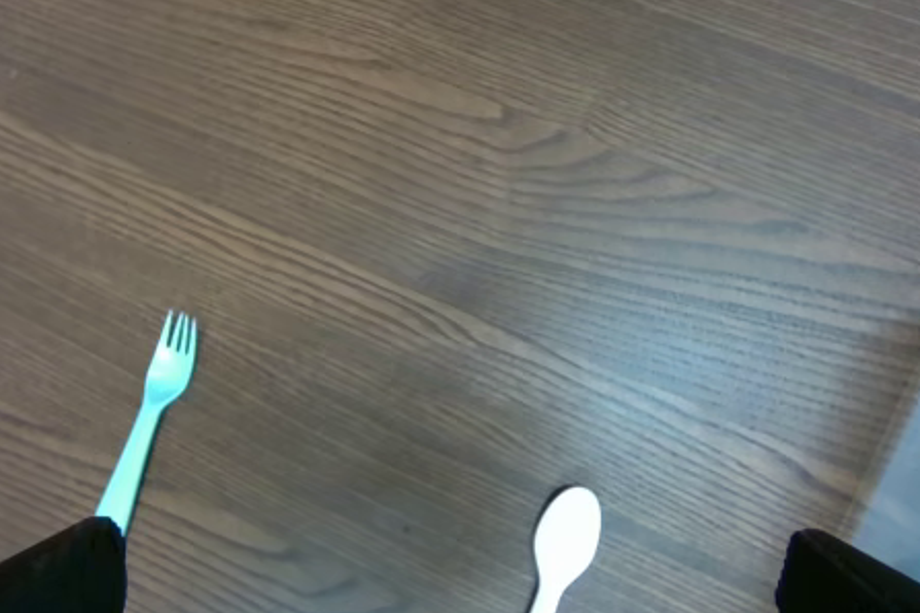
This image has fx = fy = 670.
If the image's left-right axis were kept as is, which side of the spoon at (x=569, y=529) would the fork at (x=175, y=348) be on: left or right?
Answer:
left
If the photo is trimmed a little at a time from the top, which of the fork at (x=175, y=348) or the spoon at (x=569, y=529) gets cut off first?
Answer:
the fork
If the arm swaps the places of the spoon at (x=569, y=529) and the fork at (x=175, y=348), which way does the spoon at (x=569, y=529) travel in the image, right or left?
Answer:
left
